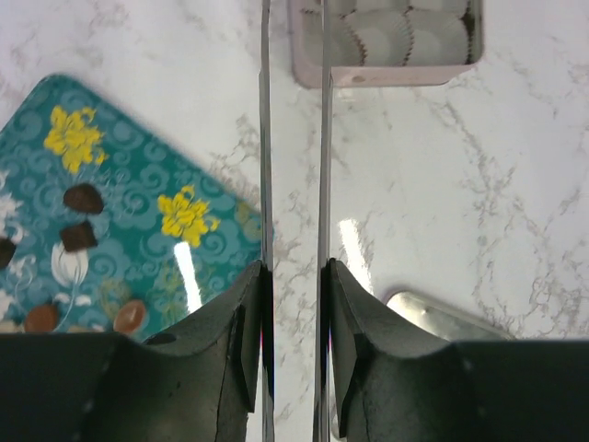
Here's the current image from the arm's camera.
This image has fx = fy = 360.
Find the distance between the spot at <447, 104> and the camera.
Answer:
The camera depth at the spot at <447, 104> is 0.402 metres.
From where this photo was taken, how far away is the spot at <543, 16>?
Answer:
As far as I can tell, the spot at <543, 16> is 0.411 metres from the camera.
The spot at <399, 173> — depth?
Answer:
The camera is separated from the spot at <399, 173> by 0.400 metres.
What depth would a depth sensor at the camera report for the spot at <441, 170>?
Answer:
In this image, the depth of the spot at <441, 170> is roughly 0.407 metres.
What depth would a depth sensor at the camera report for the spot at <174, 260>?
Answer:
Seen from the camera, the spot at <174, 260> lies at a depth of 0.369 metres.
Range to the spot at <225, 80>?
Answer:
In this image, the depth of the spot at <225, 80> is roughly 0.368 metres.
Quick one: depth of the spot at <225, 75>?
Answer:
In camera coordinates, the spot at <225, 75> has a depth of 0.367 metres.
